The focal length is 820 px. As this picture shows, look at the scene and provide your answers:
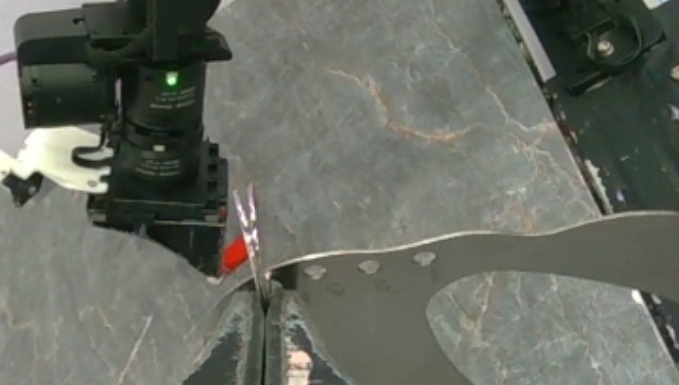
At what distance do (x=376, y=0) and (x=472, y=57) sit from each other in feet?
0.467

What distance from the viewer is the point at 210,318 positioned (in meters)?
0.651

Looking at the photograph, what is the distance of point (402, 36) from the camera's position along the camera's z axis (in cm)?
69.4

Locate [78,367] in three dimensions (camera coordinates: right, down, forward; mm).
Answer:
(-236, 157, 716)

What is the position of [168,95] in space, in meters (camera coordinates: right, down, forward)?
(-0.107, -0.060, 0.500)

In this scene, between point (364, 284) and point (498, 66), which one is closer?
point (364, 284)

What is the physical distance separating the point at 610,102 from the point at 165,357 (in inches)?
15.32

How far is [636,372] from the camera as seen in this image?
44.7cm

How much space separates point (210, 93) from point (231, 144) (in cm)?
9.0

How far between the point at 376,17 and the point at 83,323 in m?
0.387

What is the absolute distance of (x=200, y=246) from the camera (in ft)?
2.014

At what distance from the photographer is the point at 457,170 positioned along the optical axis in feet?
1.924

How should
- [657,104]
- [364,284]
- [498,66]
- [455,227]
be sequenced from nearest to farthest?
[364,284] < [657,104] < [455,227] < [498,66]

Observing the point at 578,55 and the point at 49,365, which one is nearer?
the point at 578,55

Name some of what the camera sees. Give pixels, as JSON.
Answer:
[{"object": "keyring", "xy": [634, 259]}]

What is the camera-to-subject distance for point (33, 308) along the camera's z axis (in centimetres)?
80.3

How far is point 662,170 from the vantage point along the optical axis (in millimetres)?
497

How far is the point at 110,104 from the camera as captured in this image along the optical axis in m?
0.491
